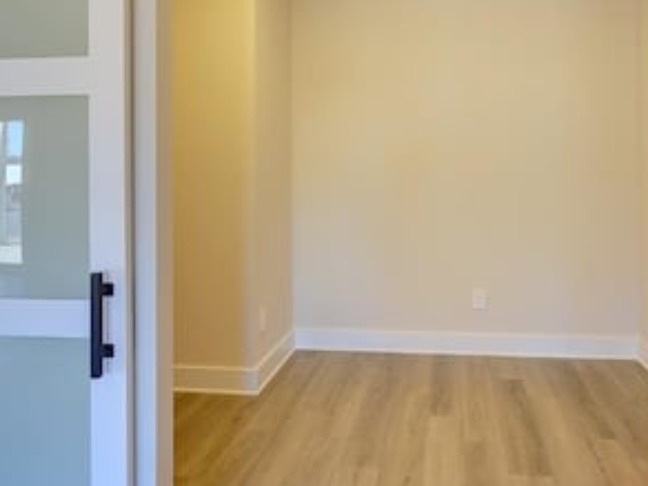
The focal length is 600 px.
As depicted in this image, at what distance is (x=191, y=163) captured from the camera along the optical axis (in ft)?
11.7

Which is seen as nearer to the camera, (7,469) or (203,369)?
(7,469)

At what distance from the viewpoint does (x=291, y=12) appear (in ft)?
13.4

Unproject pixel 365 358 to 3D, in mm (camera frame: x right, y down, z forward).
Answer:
(302, 749, 4183)

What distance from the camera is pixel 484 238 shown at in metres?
4.09

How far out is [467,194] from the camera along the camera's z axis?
4.07m

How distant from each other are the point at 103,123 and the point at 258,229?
6.27ft

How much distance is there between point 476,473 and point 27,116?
2203 millimetres

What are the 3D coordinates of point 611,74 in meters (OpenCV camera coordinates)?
(1.93, -1.13, 3.75)

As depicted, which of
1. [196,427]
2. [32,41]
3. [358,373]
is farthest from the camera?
[358,373]

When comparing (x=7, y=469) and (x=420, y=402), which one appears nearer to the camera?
(x=7, y=469)

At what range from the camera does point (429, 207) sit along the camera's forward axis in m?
4.14

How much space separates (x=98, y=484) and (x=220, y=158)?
6.63 ft

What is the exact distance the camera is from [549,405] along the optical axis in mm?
3343

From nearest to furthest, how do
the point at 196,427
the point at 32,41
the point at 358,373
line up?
the point at 32,41 < the point at 196,427 < the point at 358,373

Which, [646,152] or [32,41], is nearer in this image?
[32,41]

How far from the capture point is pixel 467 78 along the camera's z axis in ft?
13.0

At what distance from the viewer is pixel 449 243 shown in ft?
13.6

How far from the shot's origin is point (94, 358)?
70.3 inches

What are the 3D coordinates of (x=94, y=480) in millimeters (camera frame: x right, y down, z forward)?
(-631, 650, 1881)

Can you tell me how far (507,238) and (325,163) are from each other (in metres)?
1.37

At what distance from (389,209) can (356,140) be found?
536 mm

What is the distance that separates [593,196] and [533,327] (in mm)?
981
